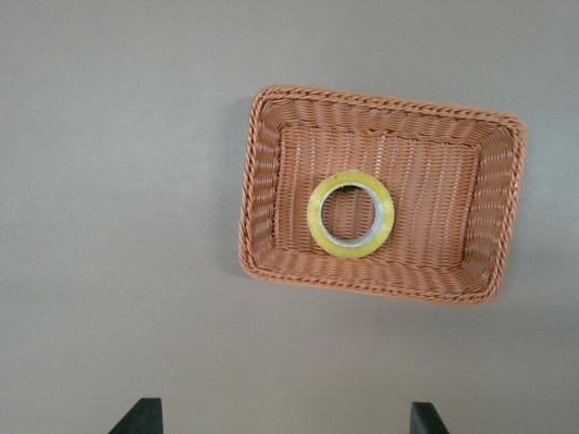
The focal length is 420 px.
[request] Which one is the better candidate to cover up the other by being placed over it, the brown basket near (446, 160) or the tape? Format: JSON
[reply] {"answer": "the brown basket"}
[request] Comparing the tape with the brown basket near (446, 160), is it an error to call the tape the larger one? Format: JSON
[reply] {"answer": "yes"}
